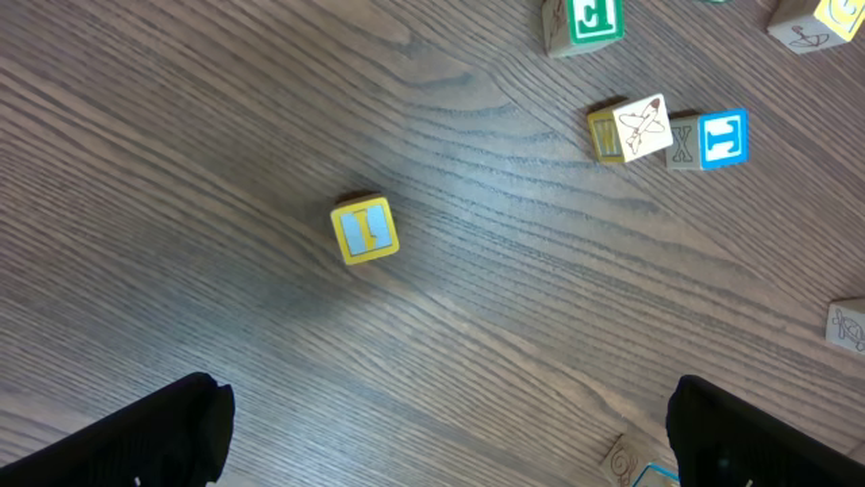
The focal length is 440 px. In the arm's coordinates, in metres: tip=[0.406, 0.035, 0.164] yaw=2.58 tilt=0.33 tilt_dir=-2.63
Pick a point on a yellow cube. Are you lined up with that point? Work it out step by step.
Yellow cube: pixel (365, 232)
Going straight down, the gripper lands at: (386, 254)
Gap right in the picture ≈ -0.013 m
Gap up in the picture ≈ 0.018 m
Picture right, in the arm's axes = (cos(yaw), sin(yaw)) = (cos(2.58), sin(2.58)) = (-0.846, 0.533)
Picture up, in the arm's axes = (-sin(yaw), cos(yaw)) = (-0.533, -0.846)
Move = gap right × picture right + gap up × picture up = -0.013 × (-0.846, 0.533) + 0.018 × (-0.533, -0.846) = (0.001, -0.022) m
New position = tip + move = (0.406, 0.035) + (0.001, -0.022) = (0.407, 0.013) m
Length of the move = √(0.001² + (-0.022)²) = 0.022 m
Lined up (within 0.02 m)? 0.022 ≥ 0.02, so no
